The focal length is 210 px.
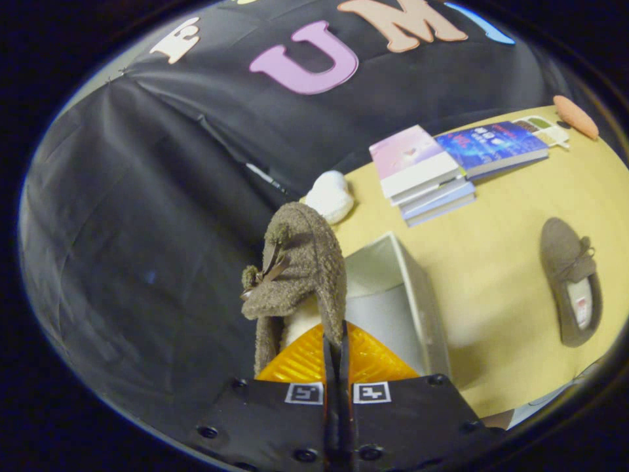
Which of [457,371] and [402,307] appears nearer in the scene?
[457,371]

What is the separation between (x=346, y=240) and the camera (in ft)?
1.836

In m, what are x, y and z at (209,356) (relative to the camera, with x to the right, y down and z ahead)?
(-0.314, 0.386, 0.469)

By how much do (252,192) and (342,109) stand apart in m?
0.498

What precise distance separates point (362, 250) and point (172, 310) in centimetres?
52.2

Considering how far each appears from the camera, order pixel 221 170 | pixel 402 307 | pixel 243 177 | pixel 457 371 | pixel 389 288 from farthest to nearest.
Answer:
pixel 243 177
pixel 221 170
pixel 389 288
pixel 402 307
pixel 457 371

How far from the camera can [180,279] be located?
50.6 cm

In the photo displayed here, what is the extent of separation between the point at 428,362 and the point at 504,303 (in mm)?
218

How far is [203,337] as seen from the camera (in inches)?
19.11

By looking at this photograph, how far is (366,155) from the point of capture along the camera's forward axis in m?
0.813

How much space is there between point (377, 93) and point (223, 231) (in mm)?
758

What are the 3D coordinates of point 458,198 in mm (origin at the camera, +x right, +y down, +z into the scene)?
(299, -94, 374)

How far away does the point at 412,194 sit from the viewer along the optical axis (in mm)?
398

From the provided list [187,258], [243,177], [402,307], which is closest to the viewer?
[402,307]

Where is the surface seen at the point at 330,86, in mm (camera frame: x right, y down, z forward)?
(34, -601, 573)

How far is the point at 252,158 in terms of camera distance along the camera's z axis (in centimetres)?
83.0

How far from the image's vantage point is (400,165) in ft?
1.424

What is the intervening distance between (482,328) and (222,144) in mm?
1018

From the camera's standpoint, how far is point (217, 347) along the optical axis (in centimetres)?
50.1

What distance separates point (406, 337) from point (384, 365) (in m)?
0.301

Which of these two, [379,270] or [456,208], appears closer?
[379,270]

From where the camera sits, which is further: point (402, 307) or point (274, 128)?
point (274, 128)

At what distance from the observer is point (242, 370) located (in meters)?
0.514
